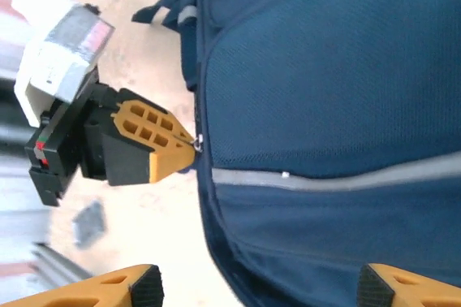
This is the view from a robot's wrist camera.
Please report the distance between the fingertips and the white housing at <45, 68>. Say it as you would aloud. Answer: Sixteen centimetres.
